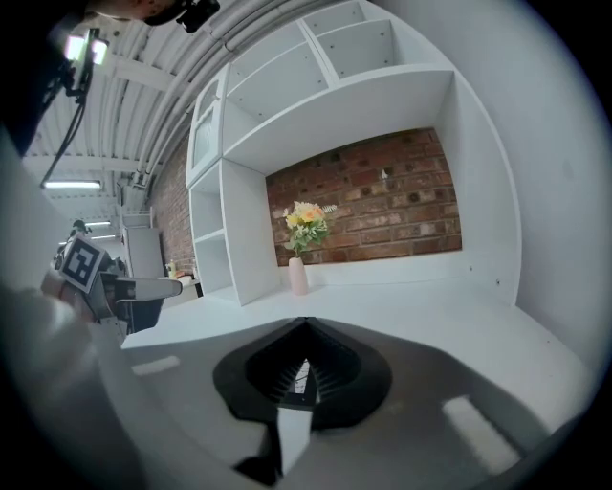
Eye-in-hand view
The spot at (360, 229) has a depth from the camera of 53.3 cm.
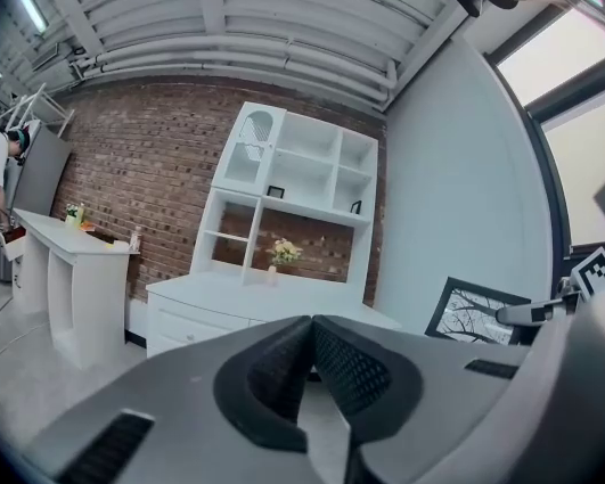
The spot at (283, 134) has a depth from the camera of 107.0 cm.
